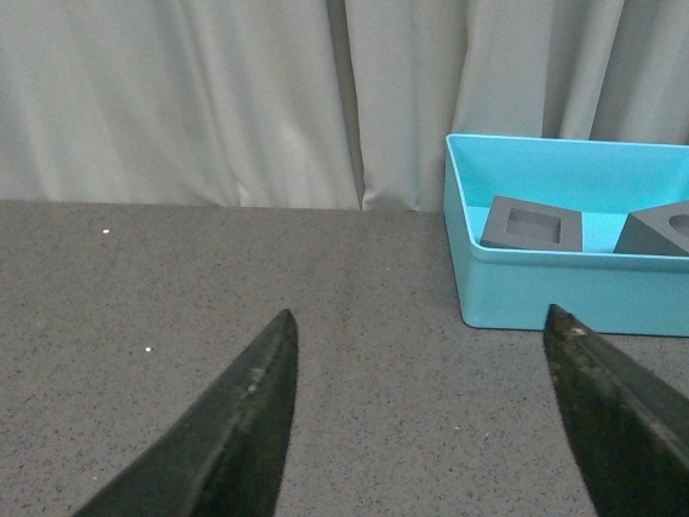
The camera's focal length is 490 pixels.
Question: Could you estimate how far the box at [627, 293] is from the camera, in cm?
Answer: Roughly 42.6 centimeters from the viewpoint.

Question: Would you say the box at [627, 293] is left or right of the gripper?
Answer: I'd say right.

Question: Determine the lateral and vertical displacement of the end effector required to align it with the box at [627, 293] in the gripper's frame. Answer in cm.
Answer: Move the gripper 22.1 centimeters right and 19.2 centimeters down.

